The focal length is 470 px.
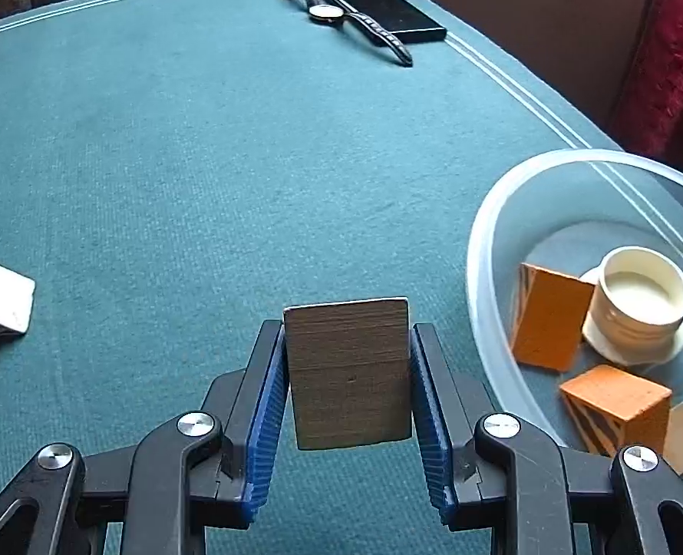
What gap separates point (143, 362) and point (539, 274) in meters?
0.169

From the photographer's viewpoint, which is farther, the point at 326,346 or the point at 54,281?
the point at 54,281

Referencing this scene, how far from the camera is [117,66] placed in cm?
31.2

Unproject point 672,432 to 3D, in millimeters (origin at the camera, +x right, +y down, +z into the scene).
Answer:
(141, 73, 160)

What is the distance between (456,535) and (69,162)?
0.912 ft

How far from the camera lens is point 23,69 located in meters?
0.304

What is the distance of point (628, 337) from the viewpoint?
7.13 inches

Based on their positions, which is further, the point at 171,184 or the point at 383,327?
the point at 171,184

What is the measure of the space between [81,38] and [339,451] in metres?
0.398

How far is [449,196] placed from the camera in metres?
0.255

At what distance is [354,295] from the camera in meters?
0.212

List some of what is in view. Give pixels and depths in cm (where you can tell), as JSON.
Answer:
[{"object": "black phone", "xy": [375, 7]}, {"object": "clear plastic bowl", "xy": [498, 229]}, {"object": "cream round pot", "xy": [648, 298], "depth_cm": 19.9}, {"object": "brown wooden block", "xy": [348, 383], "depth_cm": 11.0}, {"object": "green table mat", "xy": [191, 168], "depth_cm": 25.1}]

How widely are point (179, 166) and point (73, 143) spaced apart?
3.16 inches

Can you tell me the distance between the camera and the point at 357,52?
13.74 inches

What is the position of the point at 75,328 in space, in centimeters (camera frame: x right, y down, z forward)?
(-11.7, 2.6, 18.5)

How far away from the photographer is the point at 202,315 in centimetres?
19.8

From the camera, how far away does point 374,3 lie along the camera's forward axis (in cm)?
39.7
